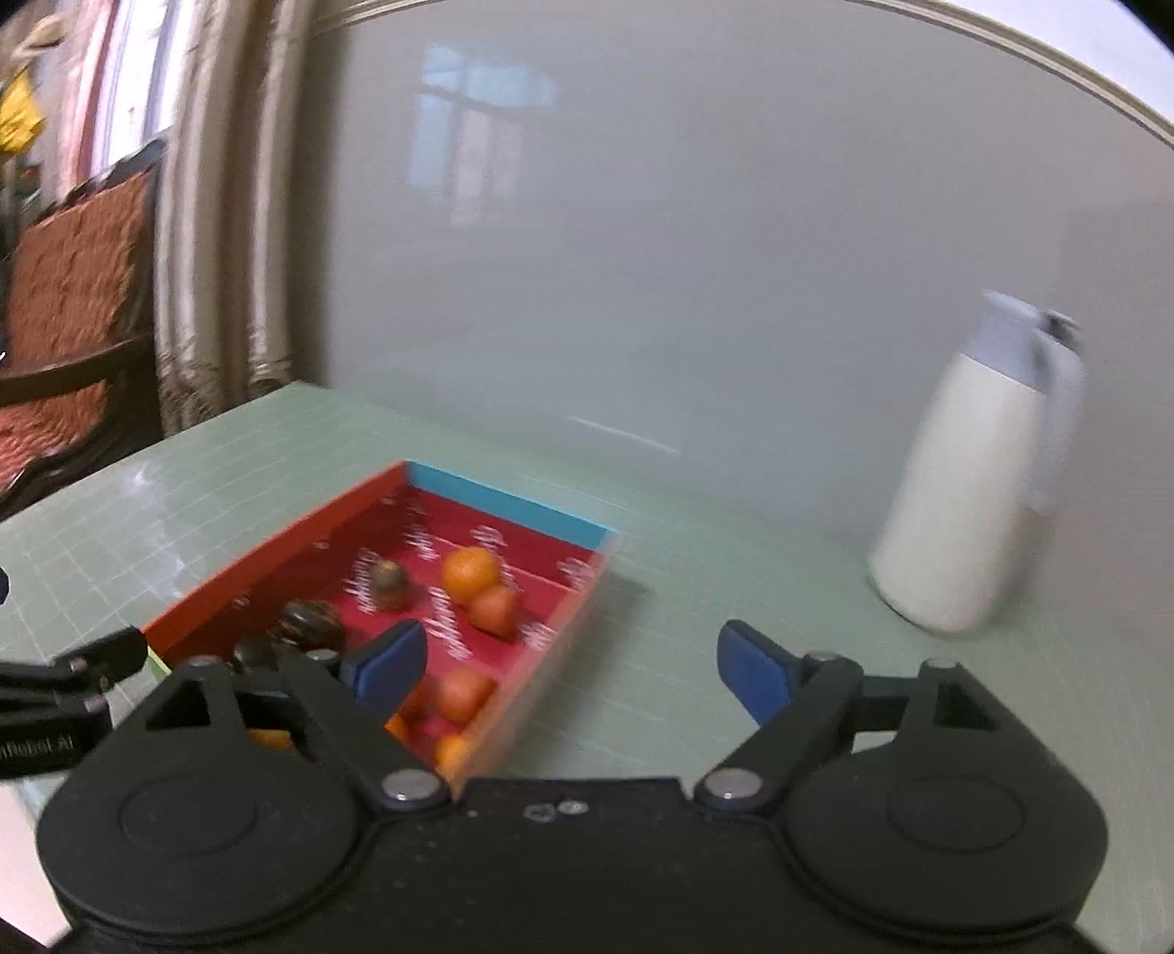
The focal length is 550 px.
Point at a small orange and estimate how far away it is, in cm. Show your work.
Pixel: (470, 571)
Endpoints: (444, 588), (495, 554)
Size in the image = sqrt((495 - 444)^2 + (588 - 554)^2) = 61 px
Actual size ≈ 3.8 cm
Distance from the camera = focal length * actual size / size in the image = 550 * 3.8 / 61 = 34.3 cm
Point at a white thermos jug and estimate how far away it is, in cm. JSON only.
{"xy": [996, 432], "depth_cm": 29.3}
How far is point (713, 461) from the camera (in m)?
0.525
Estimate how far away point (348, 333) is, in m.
0.660
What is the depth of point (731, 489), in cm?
52.6
